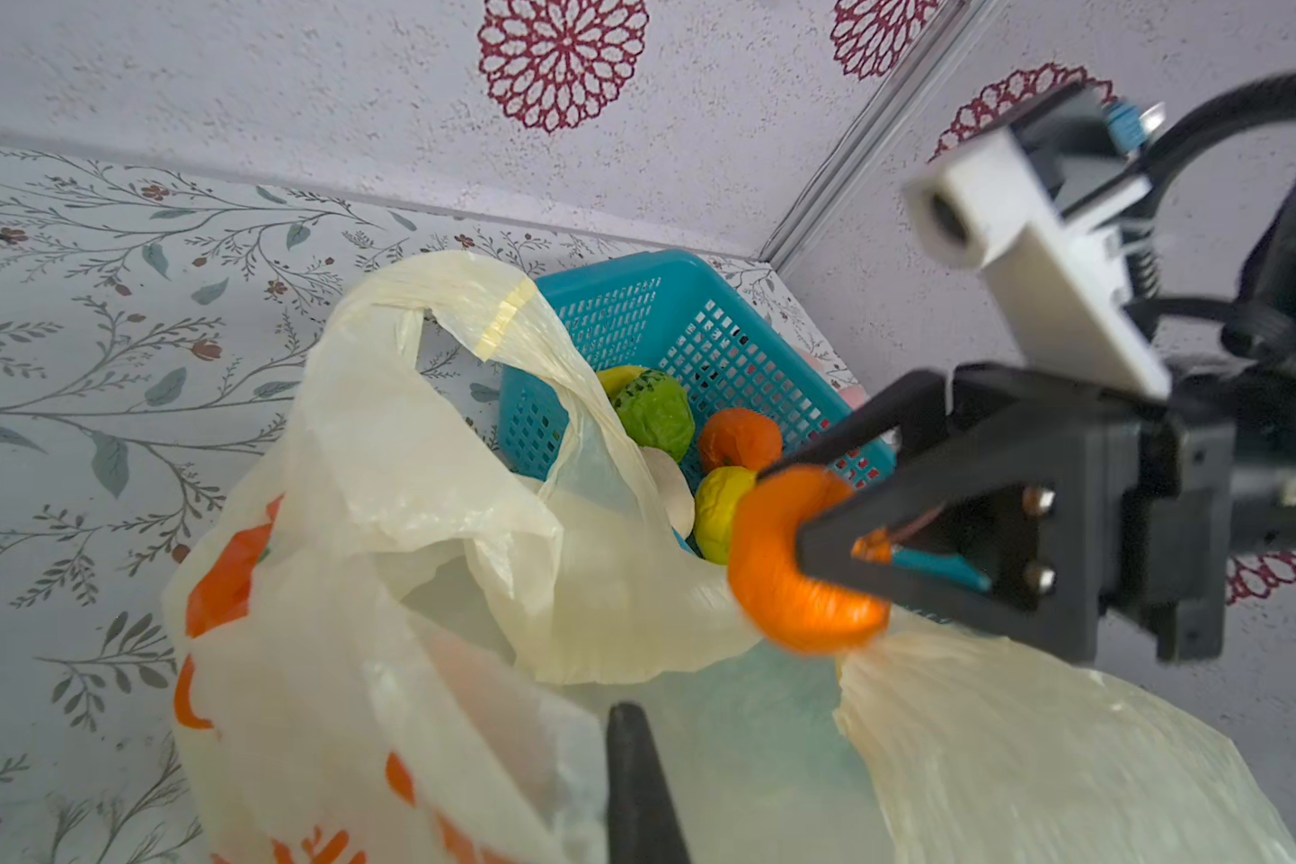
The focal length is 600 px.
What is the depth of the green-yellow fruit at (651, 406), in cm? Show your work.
Actual span: about 6.5 cm
Edge pixels: (628, 383), (690, 446)
Apparent span = sqrt((690 - 628)^2 + (446 - 383)^2) = 88 px
Distance = focal length * actual span / apparent span = 600 * 6.5 / 88 = 44.3 cm
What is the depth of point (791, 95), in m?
0.740
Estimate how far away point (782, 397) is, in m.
0.505
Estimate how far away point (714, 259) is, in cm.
82.0
